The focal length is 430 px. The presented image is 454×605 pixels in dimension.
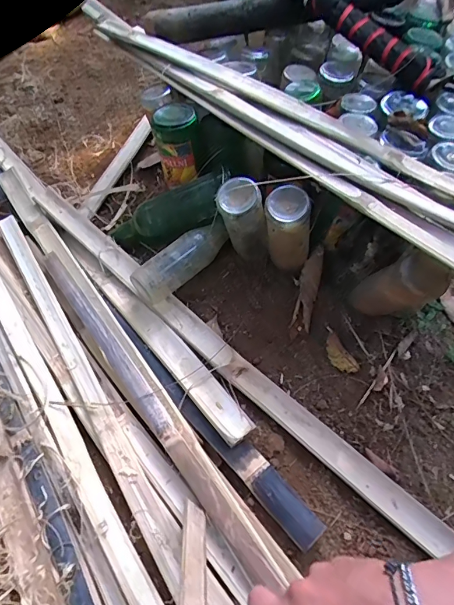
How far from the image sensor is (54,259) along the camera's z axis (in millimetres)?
711

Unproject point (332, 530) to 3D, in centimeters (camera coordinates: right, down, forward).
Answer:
(12.9, 27.7, 52.2)

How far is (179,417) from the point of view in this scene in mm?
567

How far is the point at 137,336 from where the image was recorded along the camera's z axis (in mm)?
634

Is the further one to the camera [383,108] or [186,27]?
[186,27]

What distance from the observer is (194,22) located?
0.698 meters

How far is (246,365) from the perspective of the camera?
1.985 feet

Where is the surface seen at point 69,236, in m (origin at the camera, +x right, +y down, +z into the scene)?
(-0.270, -0.113, 0.737)

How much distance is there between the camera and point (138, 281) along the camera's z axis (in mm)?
632

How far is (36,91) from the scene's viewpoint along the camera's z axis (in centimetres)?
106.6

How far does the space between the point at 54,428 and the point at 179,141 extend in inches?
17.41

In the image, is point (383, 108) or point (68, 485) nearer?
point (68, 485)

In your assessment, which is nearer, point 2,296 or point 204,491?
point 204,491

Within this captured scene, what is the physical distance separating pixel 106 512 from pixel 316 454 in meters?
0.267

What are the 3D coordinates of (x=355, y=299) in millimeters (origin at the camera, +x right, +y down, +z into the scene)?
(190, -4, 624)

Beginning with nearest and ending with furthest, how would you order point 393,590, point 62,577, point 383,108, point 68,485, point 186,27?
point 393,590 < point 62,577 < point 68,485 < point 383,108 < point 186,27

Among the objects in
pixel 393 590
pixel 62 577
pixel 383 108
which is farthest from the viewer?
pixel 383 108

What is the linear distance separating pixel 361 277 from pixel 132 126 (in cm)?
65.3

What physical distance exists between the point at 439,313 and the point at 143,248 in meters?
0.498

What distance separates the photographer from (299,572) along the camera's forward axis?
488 millimetres

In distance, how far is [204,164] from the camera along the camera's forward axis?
2.172 ft

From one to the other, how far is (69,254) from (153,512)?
1.390 feet

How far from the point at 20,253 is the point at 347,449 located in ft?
1.948
